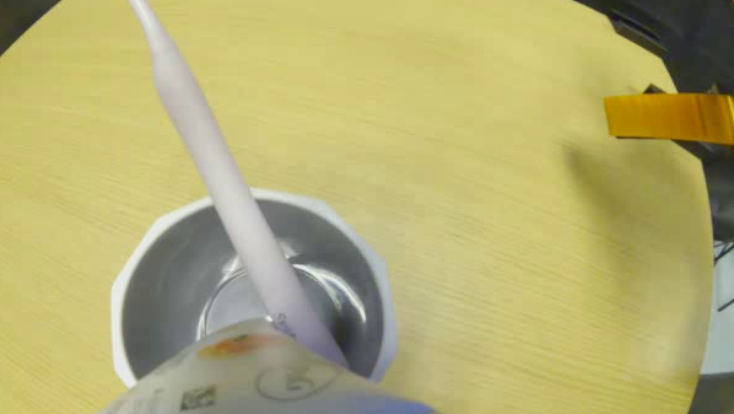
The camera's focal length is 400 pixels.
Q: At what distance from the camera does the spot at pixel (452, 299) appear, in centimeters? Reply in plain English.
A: Measured from the camera, the spot at pixel (452, 299) is 31.4 cm away.
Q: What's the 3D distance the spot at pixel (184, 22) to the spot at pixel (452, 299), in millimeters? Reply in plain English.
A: The straight-line distance between the spot at pixel (184, 22) and the spot at pixel (452, 299) is 516 mm.
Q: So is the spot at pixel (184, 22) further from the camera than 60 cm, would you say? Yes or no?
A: No.
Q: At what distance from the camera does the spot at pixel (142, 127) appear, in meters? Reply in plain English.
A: From the lens, the spot at pixel (142, 127) is about 0.345 m away.
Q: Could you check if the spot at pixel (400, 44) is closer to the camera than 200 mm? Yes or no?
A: No.
